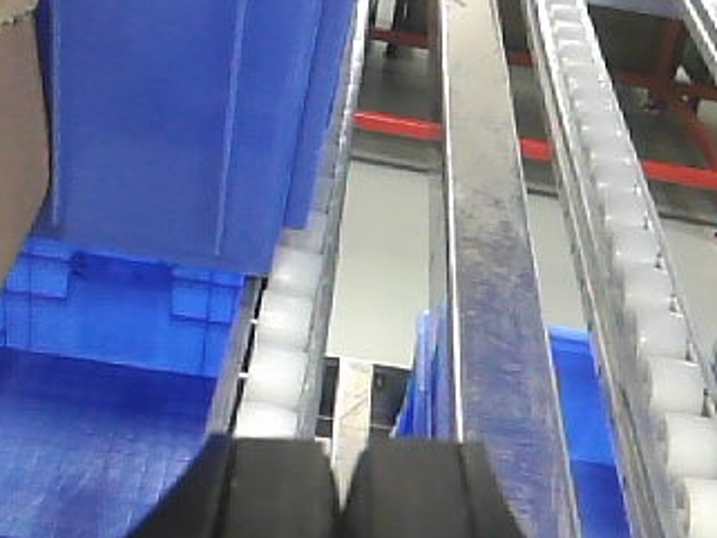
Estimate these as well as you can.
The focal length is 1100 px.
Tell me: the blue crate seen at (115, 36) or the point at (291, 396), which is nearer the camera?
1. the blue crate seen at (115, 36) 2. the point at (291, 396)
1
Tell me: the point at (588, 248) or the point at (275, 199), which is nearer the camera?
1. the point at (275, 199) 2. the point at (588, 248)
1
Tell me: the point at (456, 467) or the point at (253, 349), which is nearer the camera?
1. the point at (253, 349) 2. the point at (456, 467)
2
